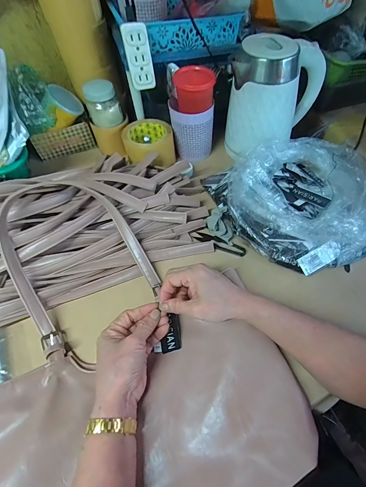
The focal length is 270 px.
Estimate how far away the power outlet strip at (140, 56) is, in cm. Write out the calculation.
Edge pixels: (131, 22), (146, 89)
True span across the view ~ 12.3 cm
Span in the image = sqrt((146 - 131)**2 + (89 - 22)**2) = 69 px
Depth = focal length * true span / span in the image = 270 * 12.3 / 69 = 48.1 cm
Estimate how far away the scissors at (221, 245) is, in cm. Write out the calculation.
Edge pixels: (191, 233), (245, 255)
True span across the view ~ 10.5 cm
Span in the image = sqrt((245 - 191)**2 + (255 - 233)**2) = 58 px
Depth = focal length * true span / span in the image = 270 * 10.5 / 58 = 48.9 cm
